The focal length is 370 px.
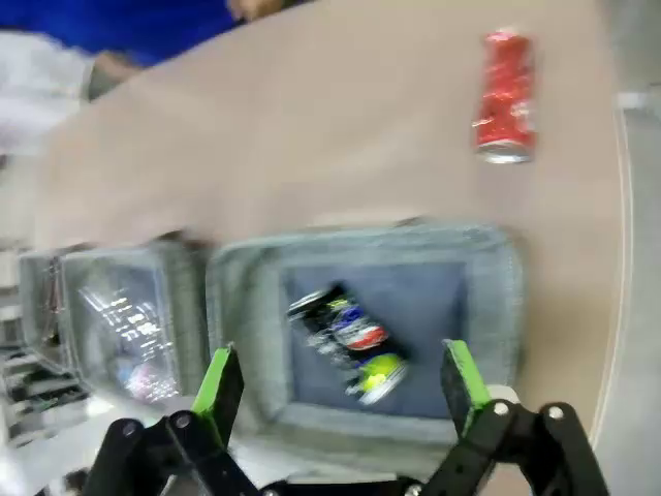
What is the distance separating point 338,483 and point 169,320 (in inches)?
14.15

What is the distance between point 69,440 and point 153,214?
25.69 inches

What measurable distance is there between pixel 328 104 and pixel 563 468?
1.336 ft

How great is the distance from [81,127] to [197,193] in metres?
0.469

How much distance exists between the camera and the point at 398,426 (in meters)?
0.360

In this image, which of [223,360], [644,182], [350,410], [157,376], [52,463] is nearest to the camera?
[223,360]

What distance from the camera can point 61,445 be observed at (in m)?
0.650

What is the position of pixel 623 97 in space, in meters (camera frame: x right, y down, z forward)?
(0.286, -0.155, 0.261)

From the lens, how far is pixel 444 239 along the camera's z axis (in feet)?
0.933

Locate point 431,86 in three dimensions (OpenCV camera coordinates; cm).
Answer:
(10.4, -17.5, 35.1)

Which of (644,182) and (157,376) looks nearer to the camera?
(644,182)

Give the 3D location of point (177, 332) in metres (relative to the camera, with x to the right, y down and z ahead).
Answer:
(-0.175, 0.087, 0.394)

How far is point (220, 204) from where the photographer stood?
47.5 centimetres

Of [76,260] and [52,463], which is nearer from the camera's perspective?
[76,260]

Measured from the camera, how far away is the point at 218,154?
477mm

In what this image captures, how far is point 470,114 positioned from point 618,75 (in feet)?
0.556

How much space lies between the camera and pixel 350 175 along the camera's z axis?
1.291 ft

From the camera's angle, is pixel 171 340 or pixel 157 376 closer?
pixel 171 340

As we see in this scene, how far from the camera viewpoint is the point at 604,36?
0.259 meters

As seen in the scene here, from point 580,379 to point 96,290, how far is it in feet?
2.304

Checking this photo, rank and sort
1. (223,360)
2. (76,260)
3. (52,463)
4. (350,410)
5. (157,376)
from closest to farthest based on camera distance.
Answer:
(223,360) → (350,410) → (157,376) → (76,260) → (52,463)

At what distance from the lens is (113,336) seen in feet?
1.846

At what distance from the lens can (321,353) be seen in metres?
0.401
